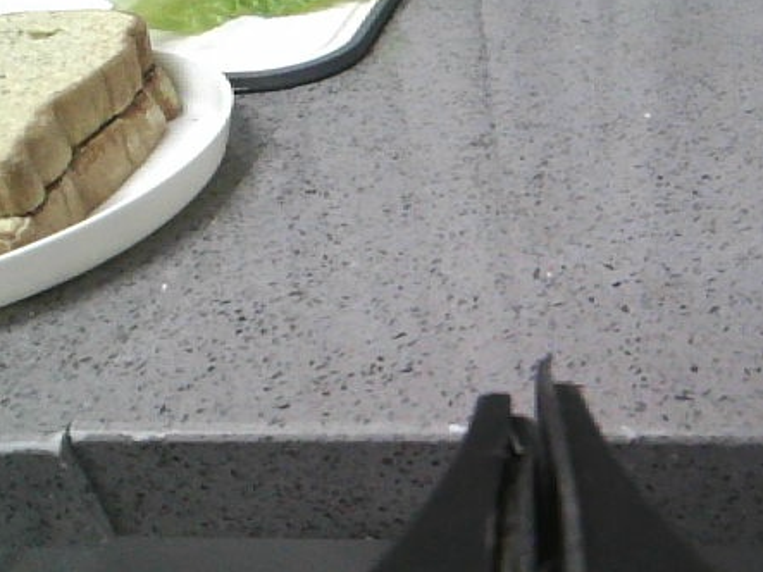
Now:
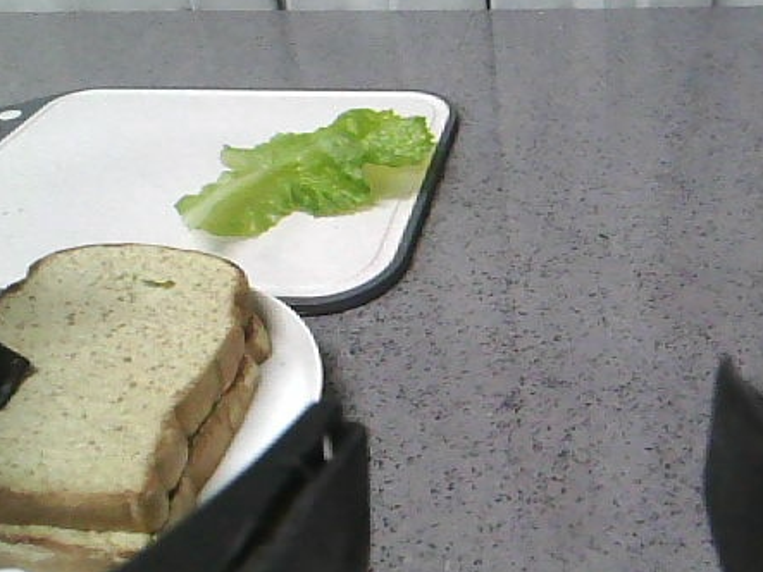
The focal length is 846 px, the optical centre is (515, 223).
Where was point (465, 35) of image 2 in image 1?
out of view
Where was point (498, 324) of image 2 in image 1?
[466, 88]
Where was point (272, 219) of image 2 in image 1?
[218, 20]
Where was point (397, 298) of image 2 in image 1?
[353, 76]
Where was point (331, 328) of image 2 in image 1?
[278, 99]
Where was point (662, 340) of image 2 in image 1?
[652, 88]
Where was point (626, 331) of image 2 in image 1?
[611, 84]
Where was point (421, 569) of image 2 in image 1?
[368, 270]
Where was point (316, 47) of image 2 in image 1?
out of view
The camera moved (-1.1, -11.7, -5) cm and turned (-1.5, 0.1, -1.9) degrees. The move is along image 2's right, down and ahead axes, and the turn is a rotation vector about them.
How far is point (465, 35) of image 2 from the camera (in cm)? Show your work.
In image 1: out of view, so can't triangulate
Estimated depth ≈ 72.4 cm
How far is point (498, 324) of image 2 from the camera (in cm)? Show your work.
In image 1: (466, 88)
Lens distortion: small
Without the rotation = (466, 88) rotated by (1.5, -0.1, 1.9) degrees = (469, 64)
Parallax in y = 64 − 324 = -260 px
Pixels from centre = 64 − 223 = -159 px
Depth = (focal length × move down − pixels from centre × move ahead) / parallax = (846 × (-11.7) − (-159) × (-5)) / (-260) = (-9898.2 − 795) / (-260) = -10693.2 / (-260) = 41.1 cm
